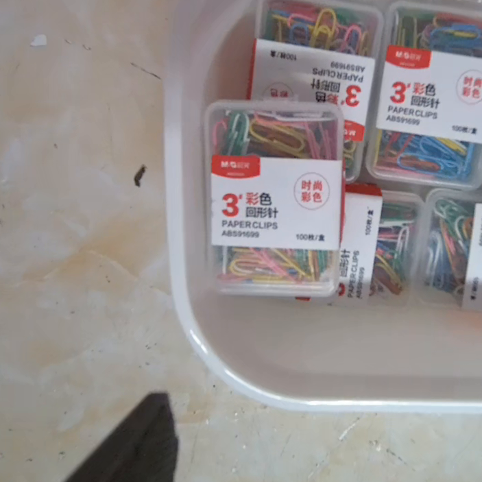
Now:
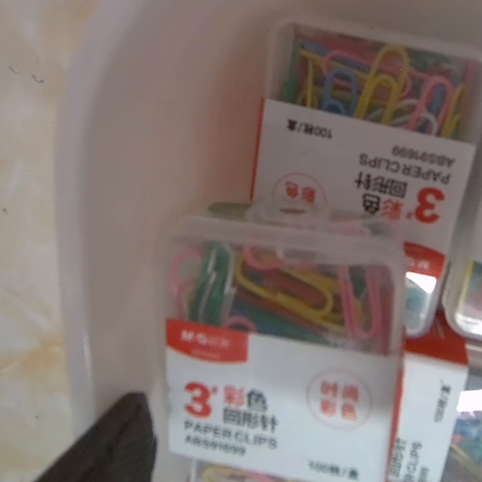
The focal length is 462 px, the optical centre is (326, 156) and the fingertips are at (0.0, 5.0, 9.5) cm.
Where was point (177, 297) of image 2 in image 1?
[216, 146]
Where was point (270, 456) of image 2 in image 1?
[273, 235]
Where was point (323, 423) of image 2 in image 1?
[303, 207]
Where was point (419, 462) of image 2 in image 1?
[358, 264]
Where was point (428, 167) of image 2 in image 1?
[351, 73]
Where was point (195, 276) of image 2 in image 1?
[226, 133]
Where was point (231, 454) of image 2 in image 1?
[250, 238]
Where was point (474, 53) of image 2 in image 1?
[371, 9]
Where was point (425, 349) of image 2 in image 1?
[357, 190]
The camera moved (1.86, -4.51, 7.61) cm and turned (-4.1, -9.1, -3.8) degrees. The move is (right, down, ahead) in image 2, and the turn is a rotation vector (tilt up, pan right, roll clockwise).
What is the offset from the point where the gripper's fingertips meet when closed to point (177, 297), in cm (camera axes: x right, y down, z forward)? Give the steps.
In image 1: (216, 146)
Lens distortion: small
With the camera's turn undone = (216, 146) rotated by (4.1, 9.1, 3.8) degrees = (293, 109)
Disparity in y = 109 − 297 = -188 px
Pixels from centre = 109 − 156 = -47 px
Depth = (focal length × move down − pixels from centre × move ahead) ÷ disparity = (462 × (-4.51) − (-47) × 7.61) ÷ (-188) = (-2083.62 − (-357.67)) ÷ (-188) = -1725.95 ÷ (-188) = 9.2 cm
Right of the camera ≈ -3.0 cm
Down from the camera ≈ 2.6 cm
Offset = (right, down, depth) − fingertips = (-3.0, 2.6, 9.2) − (0.0, 5.0, 9.5) = (-3.0, -2.4, -0.3) cm
Would closing now pinch that exact spot? no
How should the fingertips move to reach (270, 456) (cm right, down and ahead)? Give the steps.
In image 1: (273, 235)
Lens distortion: small
With the camera's turn undone = (273, 235) rotated by (4.1, 9.1, 3.8) degrees = (343, 200)
Disparity in y = 200 − 456 = -256 px
Pixels from centre = 200 − 156 = 44 px
Depth = (focal length × move down − pixels from centre × move ahead) ÷ disparity = (462 × (-4.51) − 44 × 7.61) ÷ (-256) = (-2083.62 − 334.84) ÷ (-256) = -2418.46 ÷ (-256) = 9.4 cm
Right of the camera ≈ -1.2 cm
Down from the camera ≈ 5.8 cm
Offset = (right, down, depth) − fingertips = (-1.2, 5.8, 9.4) − (0.0, 5.0, 9.5) = (-1.2, 0.8, -0.1) cm
Would closing now pinch that exact spot? yes
